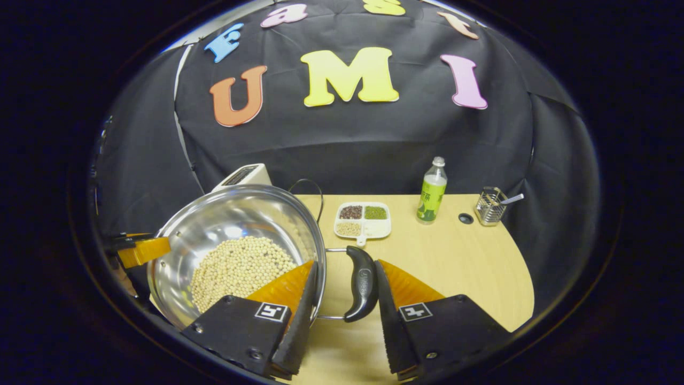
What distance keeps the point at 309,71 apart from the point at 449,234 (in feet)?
2.63

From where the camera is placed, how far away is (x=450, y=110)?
48.9 cm

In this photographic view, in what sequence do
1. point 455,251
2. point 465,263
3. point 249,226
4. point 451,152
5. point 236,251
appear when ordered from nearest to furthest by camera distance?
point 236,251 → point 249,226 → point 465,263 → point 455,251 → point 451,152

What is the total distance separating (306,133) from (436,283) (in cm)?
69.7

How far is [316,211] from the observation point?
1.841 feet

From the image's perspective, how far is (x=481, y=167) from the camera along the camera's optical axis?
1.919 ft

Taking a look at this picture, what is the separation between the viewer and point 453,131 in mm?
535

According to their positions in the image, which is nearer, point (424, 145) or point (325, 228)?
point (325, 228)

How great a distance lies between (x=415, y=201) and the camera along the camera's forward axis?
22.17 inches

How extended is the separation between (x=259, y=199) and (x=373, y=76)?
24.41 inches

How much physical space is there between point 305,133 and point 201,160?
0.56 meters

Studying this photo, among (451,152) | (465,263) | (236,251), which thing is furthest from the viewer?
(451,152)

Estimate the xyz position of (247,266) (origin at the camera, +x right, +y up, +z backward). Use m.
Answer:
(-0.134, -0.111, -0.197)

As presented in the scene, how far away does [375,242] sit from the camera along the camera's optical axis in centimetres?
42.9

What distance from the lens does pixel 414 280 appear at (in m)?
0.10

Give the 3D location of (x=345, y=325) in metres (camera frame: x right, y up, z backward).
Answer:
(0.005, -0.274, -0.238)

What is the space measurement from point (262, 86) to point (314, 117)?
0.915ft

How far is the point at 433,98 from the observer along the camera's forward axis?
0.48 meters

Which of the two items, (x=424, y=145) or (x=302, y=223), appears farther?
(x=424, y=145)

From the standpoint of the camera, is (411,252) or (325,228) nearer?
(411,252)

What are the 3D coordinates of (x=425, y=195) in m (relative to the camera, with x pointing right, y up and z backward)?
(0.219, 0.004, -0.420)

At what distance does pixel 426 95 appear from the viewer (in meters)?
0.48

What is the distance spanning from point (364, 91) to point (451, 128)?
37.3 centimetres
